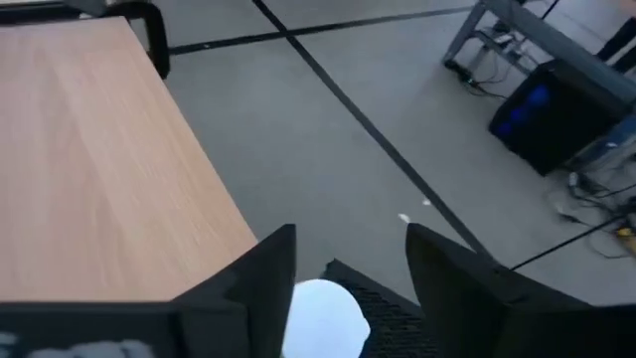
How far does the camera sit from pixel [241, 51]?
~6.3 ft.
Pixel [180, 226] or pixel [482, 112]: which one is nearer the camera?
Pixel [180, 226].
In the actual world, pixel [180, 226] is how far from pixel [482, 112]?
~7.7 ft.
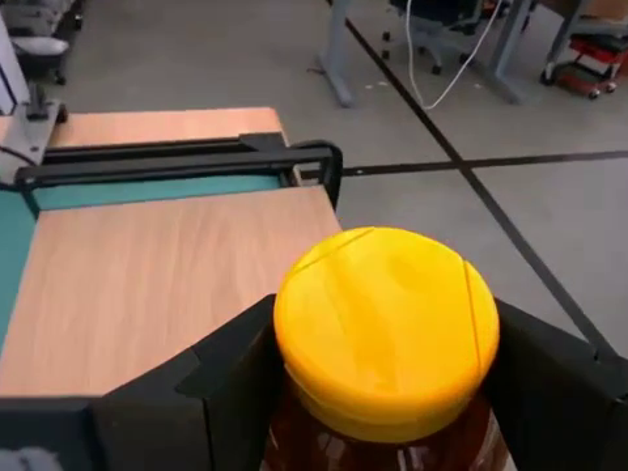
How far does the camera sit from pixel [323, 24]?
~11.0 ft.
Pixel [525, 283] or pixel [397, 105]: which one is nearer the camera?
Pixel [525, 283].
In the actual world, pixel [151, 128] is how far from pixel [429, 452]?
~2.0 ft.
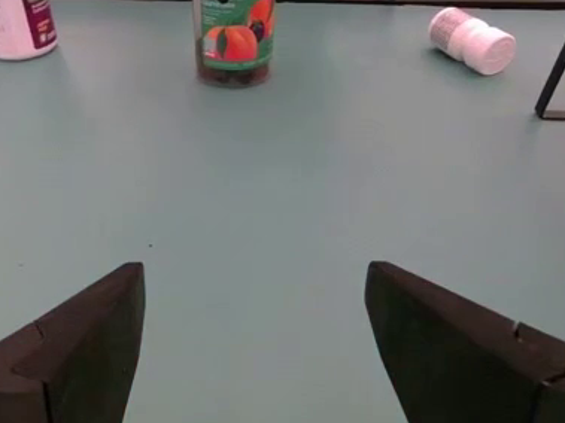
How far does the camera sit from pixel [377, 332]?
~0.3 ft.
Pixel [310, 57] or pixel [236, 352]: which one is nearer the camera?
Pixel [236, 352].
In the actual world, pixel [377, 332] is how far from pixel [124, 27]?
~1.5 ft.
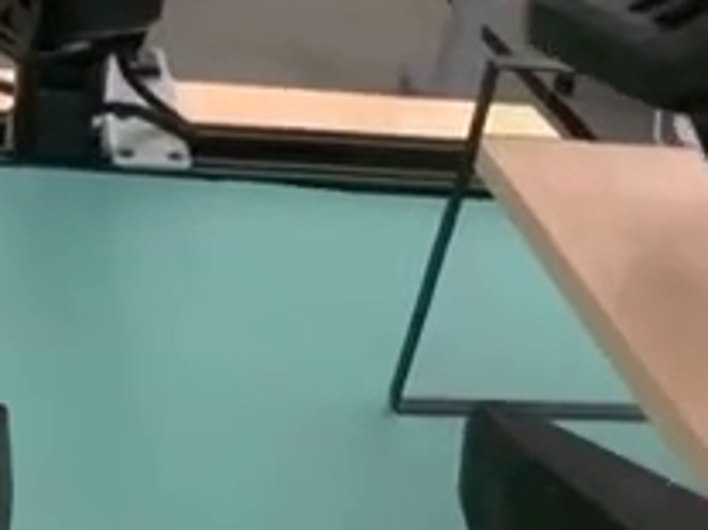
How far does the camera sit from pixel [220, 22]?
~10.9 ft.
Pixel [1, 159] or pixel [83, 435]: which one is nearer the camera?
Pixel [83, 435].
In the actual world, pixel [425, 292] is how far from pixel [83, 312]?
~0.6 ft.
